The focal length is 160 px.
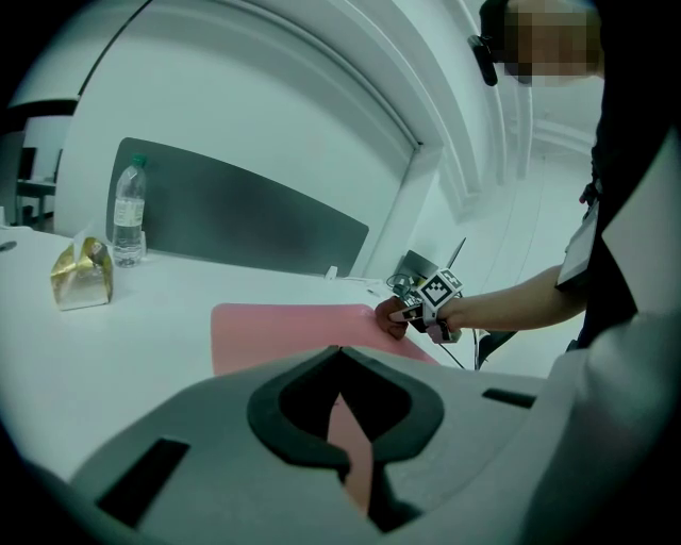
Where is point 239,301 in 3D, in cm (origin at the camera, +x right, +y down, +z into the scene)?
(-19.9, 6.2, 28.4)

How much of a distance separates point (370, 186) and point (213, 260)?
0.882 metres

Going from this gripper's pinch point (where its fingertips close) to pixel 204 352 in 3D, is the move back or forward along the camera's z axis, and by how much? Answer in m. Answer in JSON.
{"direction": "forward", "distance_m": 0.047}

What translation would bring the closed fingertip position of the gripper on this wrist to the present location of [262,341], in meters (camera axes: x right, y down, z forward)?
(-0.130, 0.057, 0.114)

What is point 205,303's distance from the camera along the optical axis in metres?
0.233

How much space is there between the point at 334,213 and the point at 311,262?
0.185m

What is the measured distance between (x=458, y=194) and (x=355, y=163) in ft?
4.147

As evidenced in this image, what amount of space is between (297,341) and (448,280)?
0.328 meters

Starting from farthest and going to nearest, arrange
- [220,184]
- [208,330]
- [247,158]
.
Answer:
[247,158]
[220,184]
[208,330]

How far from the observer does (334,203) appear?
80.0 centimetres

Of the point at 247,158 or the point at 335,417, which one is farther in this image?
the point at 247,158

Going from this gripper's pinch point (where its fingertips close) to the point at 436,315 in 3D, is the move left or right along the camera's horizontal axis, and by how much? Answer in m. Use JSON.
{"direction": "right", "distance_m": 0.202}

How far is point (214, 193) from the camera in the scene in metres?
0.290

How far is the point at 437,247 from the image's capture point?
57.04 inches

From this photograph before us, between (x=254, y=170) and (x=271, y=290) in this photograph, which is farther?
(x=254, y=170)

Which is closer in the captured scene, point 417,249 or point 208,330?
point 208,330

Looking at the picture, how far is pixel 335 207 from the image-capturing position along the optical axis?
81.3cm

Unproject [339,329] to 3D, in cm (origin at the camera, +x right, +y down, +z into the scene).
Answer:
(-0.2, 13.1, 34.3)

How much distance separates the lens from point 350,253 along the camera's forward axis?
64.9 centimetres

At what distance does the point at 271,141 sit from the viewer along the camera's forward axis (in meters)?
0.503

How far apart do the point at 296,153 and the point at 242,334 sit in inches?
27.55

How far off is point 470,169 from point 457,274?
110.3 centimetres

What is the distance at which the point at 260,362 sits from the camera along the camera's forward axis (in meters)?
0.188

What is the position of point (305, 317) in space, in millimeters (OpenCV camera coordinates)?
(-75, 102, 334)

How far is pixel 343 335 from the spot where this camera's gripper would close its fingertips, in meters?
0.233

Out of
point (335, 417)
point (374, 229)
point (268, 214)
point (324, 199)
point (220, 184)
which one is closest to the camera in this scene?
point (335, 417)

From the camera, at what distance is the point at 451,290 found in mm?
297
